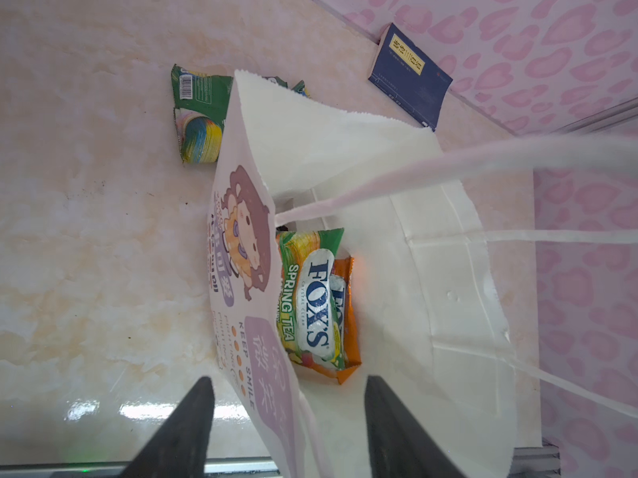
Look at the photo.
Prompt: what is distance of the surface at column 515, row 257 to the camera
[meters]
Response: ~0.715 m.

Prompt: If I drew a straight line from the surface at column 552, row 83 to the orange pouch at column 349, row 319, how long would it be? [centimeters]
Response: ~75.3 cm.

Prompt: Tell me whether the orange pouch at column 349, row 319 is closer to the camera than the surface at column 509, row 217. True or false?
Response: True.

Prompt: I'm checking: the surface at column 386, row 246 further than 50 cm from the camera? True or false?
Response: False.

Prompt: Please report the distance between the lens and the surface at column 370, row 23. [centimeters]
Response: ~56.9 cm.

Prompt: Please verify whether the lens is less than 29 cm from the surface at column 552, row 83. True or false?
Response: False.

